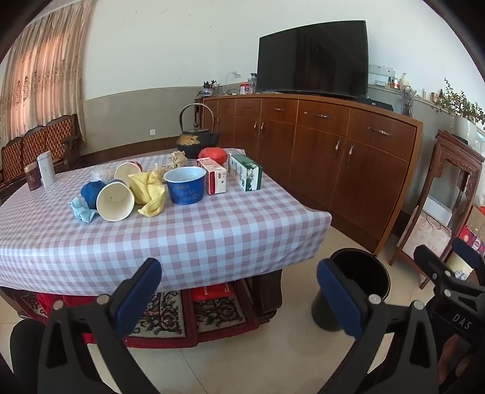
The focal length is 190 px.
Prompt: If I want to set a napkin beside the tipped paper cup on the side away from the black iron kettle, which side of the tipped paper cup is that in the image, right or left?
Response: Left

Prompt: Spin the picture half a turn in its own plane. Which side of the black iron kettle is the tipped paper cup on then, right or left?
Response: Right

